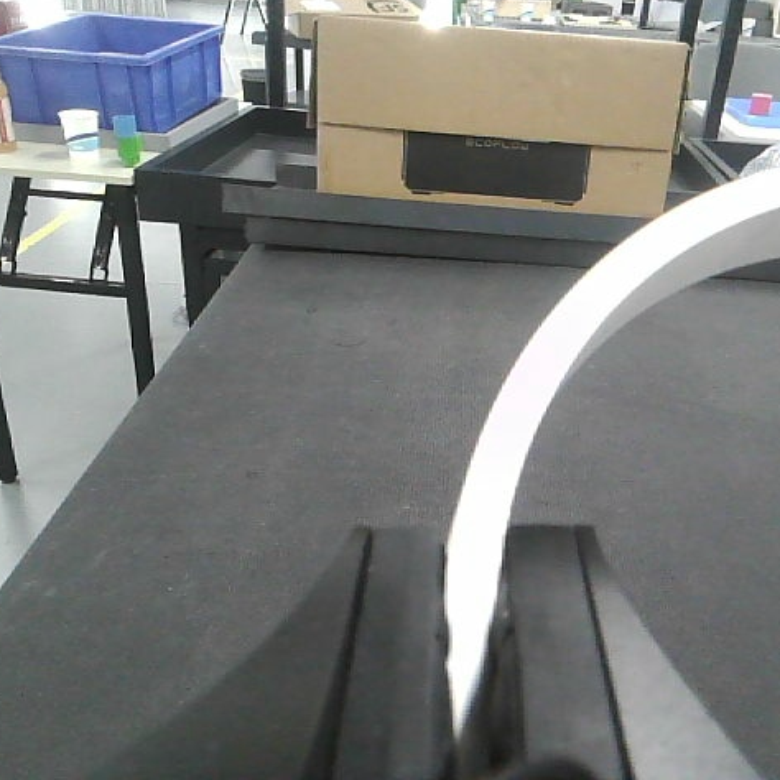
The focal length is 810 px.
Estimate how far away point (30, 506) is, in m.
1.82
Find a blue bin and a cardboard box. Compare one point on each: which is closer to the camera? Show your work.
Blue bin: at (152, 68), depth ≈ 160.0 cm
Cardboard box: at (499, 117), depth ≈ 104.4 cm
Comparison: 104.4 < 160.0
Answer: cardboard box
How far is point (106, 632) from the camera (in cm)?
50.2
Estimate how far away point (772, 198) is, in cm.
13.4
